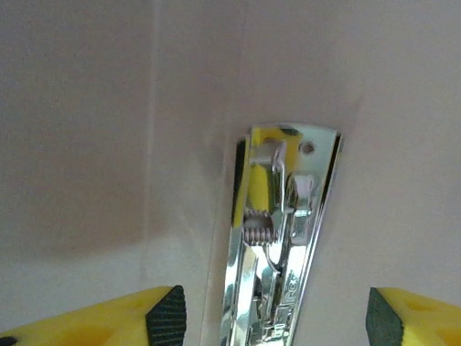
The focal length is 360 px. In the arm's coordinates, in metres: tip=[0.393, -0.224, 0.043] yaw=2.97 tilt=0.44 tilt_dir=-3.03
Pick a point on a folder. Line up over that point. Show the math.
Folder: at (89, 134)
Where the gripper would land: (244, 236)
Gap right in the picture ≈ -0.039 m
Gap up in the picture ≈ 0.038 m
Picture right, in the arm's axes = (cos(yaw), sin(yaw)) = (cos(2.97), sin(2.97)) = (-0.985, 0.171)
Picture up, in the arm's axes = (-sin(yaw), cos(yaw)) = (-0.171, -0.985)
Move = gap right · picture right + gap up · picture up = -0.039 · (-0.985, 0.171) + 0.038 · (-0.171, -0.985) = (0.032, -0.044) m
Target = tip + move = (0.393, -0.224) + (0.032, -0.044) = (0.425, -0.268) m
Length of the move = √(0.032² + (-0.044)²) = 0.054 m
Lined up to begin with (within 0.02 m)? 0.054 ≥ 0.02, so no
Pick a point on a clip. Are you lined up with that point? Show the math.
Clip: at (275, 243)
Where the gripper would land: (244, 236)
Gap right in the picture ≈ 0.011 m
Gap up in the picture ≈ -0.006 m
Picture right, in the arm's axes = (cos(yaw), sin(yaw)) = (cos(2.97), sin(2.97)) = (-0.985, 0.171)
Picture up, in the arm's axes = (-sin(yaw), cos(yaw)) = (-0.171, -0.985)
Move = gap right · picture right + gap up · picture up = 0.011 · (-0.985, 0.171) + (-0.006) · (-0.171, -0.985) = (-0.010, 0.008) m
Target = tip + move = (0.393, -0.224) + (-0.010, 0.008) = (0.383, -0.216) m
Length of the move = √((-0.010)² + 0.008²) = 0.013 m
Lined up (within 0.02 m)? 0.013 < 0.02, so yes
